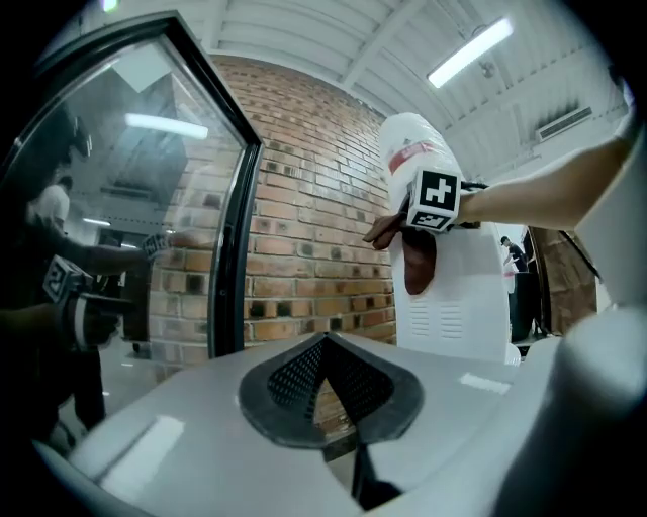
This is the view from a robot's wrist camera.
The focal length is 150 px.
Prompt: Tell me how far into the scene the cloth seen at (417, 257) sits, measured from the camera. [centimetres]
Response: 33.1 centimetres, roughly.

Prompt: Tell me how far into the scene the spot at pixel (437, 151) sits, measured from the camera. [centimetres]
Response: Around 33.8 centimetres.

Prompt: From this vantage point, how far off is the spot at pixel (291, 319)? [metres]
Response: About 0.410 metres.

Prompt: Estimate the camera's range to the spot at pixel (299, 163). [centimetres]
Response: I'd estimate 54.7 centimetres.

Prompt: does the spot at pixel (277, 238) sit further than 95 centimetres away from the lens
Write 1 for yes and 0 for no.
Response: 0

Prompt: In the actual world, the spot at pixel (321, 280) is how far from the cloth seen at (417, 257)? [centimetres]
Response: Around 28.1 centimetres, point to point.

